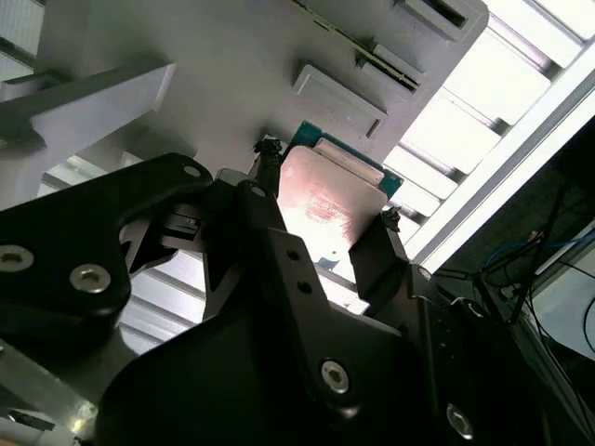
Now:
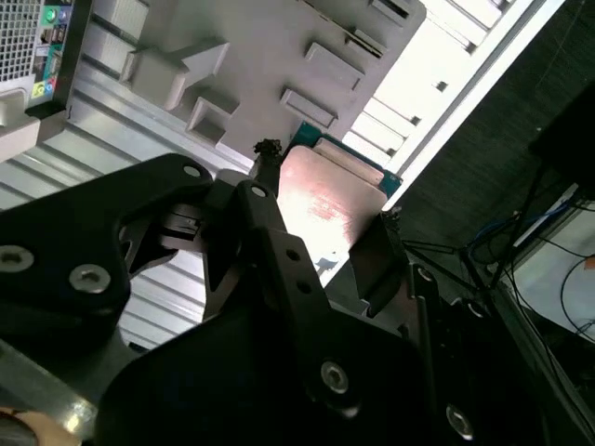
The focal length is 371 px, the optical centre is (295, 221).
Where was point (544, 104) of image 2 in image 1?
hidden
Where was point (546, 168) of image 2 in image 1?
[570, 186]
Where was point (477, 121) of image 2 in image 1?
hidden
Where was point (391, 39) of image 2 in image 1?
[432, 59]
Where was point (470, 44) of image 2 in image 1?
[551, 63]
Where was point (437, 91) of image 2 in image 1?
[493, 134]
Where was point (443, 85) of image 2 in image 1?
[503, 125]
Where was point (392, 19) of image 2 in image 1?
[438, 27]
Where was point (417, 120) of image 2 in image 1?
[460, 175]
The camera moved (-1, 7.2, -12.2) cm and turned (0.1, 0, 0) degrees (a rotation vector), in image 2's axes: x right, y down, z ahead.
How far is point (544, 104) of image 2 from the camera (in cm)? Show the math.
Same point in image 1: hidden, so can't triangulate
Depth ≈ 114.1 cm
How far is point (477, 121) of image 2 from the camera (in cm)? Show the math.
Same point in image 1: hidden, so can't triangulate
Depth ≈ 118.2 cm
